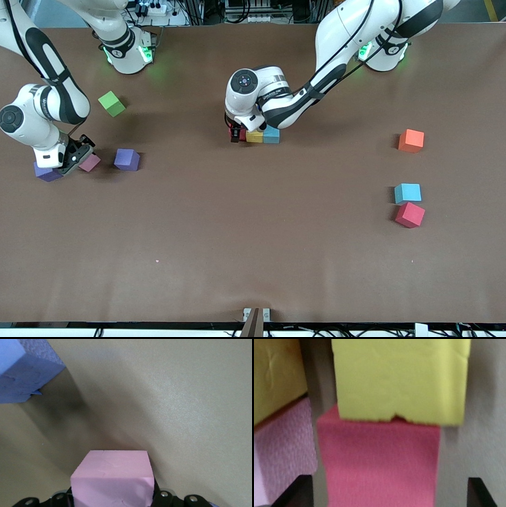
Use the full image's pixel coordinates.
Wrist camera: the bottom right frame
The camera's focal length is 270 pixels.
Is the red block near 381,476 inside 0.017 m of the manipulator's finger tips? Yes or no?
No

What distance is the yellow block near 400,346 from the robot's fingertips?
The fingertips are 9.8 cm from the yellow block near 400,346.

